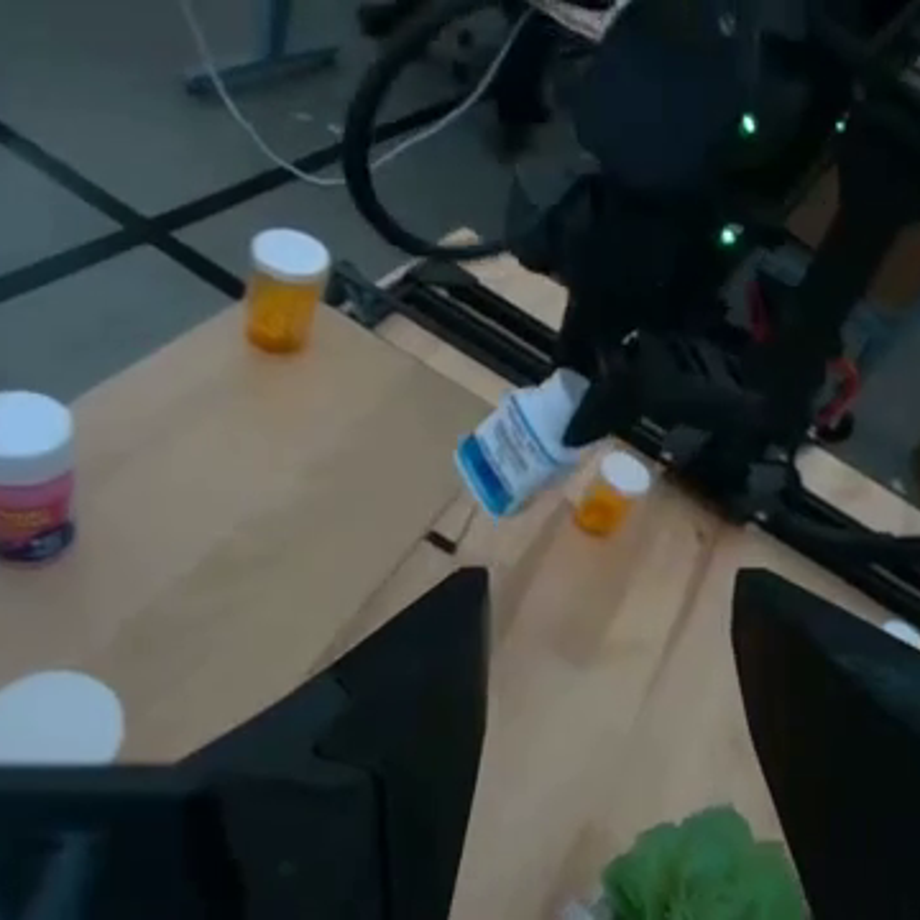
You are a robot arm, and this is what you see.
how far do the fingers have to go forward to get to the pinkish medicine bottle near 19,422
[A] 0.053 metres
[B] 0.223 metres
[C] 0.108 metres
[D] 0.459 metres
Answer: B
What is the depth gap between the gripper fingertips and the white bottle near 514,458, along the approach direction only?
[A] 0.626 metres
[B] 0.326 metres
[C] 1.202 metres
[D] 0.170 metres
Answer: B
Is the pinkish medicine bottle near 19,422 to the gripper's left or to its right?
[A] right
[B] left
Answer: B
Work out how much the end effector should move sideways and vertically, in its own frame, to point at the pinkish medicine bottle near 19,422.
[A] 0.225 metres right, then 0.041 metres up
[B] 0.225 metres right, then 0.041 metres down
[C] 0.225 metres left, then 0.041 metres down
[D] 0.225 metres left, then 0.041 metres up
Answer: C
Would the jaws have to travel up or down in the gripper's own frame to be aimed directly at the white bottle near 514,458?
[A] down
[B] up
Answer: A
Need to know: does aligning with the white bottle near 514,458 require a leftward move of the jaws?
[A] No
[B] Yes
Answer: B
